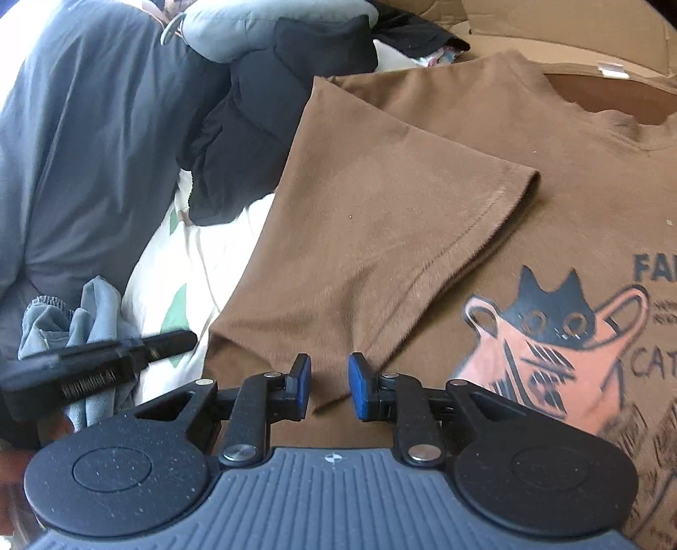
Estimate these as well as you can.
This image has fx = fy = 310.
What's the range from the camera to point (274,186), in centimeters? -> Its depth is about 27 cm.
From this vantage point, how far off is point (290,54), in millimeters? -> The camera is 253 mm from point (290,54).
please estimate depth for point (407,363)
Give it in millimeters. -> Point (407,363) sits about 154 mm away.
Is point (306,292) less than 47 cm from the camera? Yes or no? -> Yes
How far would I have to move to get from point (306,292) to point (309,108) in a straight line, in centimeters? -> Around 16 cm.
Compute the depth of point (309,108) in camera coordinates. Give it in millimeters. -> 240 mm, roughly.
